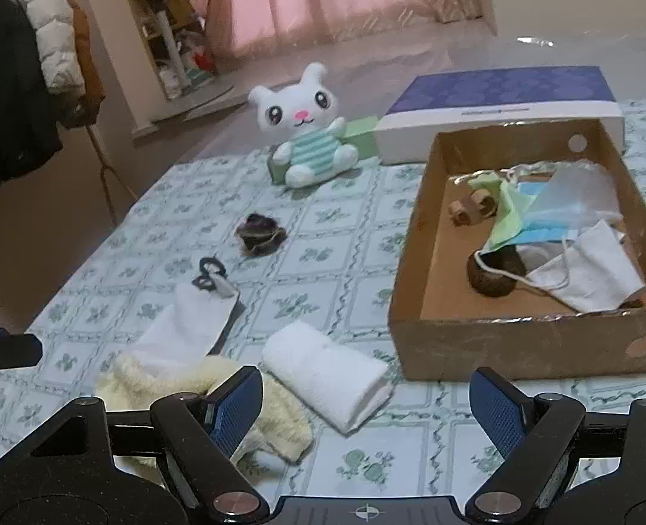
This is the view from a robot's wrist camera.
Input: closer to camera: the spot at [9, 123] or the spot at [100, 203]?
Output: spot at [9, 123]
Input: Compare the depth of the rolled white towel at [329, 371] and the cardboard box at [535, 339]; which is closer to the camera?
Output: cardboard box
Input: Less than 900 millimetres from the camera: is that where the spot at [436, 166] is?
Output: yes
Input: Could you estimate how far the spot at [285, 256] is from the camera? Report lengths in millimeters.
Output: 533
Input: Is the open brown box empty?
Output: No, the open brown box has several items in it.
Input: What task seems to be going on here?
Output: It looks like a gripper is being used to tidy or sort small cloth items on a table, perhaps into the open box.
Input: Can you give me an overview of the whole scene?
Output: A two-jawed gripper is held over a table with a pale, floral-patterned cover. Folded and crumpled cloths lie close to the gripper, and an open brown box holding face masks and other small items is on the right. A white stuffed toy and a box with a purple top sit toward the back, with coats hanging at the left and a pink curtain behind.
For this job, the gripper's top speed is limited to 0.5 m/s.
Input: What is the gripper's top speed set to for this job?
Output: The gripper's top speed is limited to 0.5 m/s.
